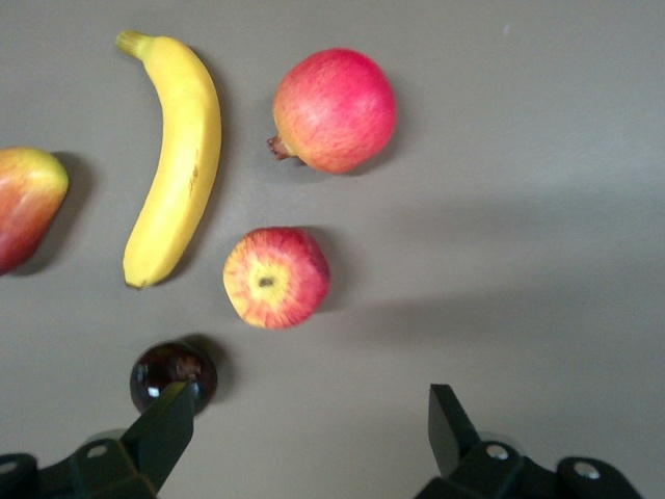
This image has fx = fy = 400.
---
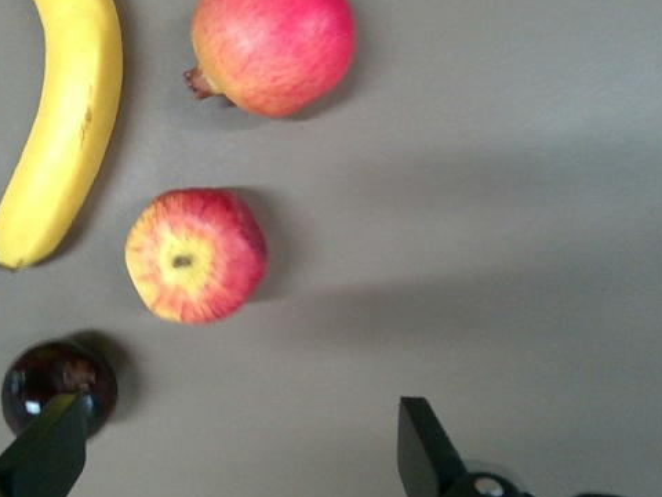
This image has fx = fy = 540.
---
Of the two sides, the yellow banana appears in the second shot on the left.
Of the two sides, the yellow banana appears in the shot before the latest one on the left.
